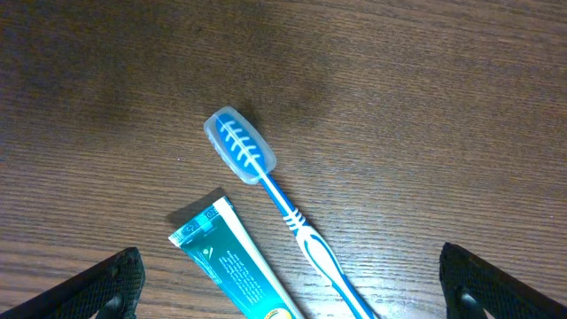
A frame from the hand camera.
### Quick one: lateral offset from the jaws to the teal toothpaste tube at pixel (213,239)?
3.4 cm left

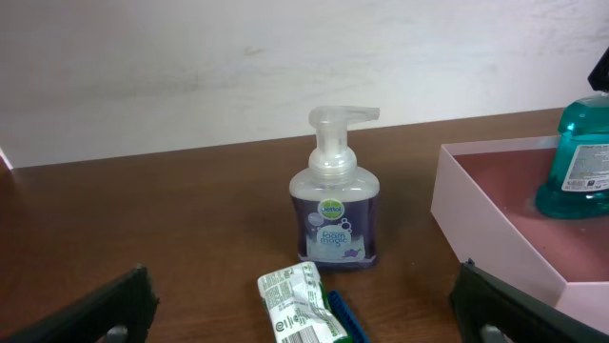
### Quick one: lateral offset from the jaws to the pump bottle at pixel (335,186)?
2.6 cm right

